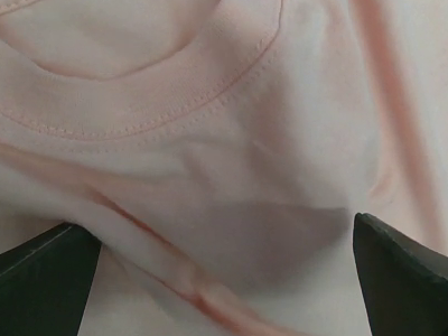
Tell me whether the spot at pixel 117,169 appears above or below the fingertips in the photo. Above
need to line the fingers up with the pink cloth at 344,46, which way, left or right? Right
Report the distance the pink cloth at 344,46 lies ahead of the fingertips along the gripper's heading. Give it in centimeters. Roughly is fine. 5 cm
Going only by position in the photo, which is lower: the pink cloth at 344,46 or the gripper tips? The gripper tips
